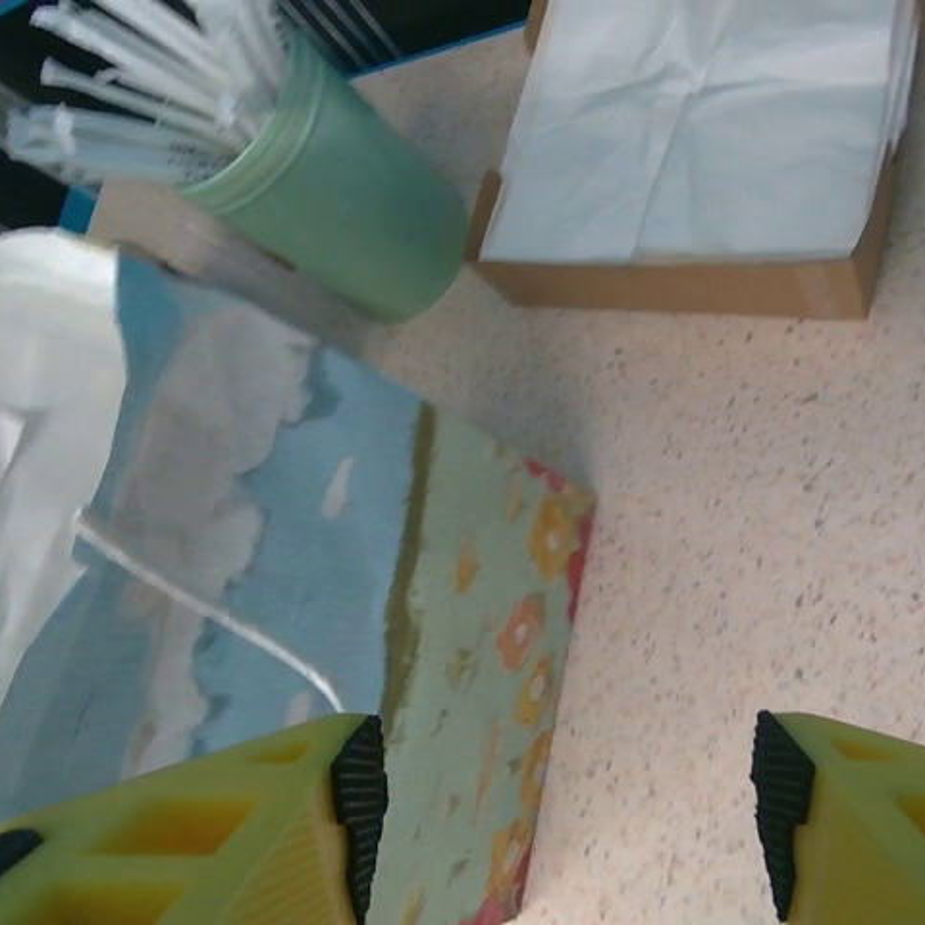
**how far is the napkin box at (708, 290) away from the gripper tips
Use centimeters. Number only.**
31.1

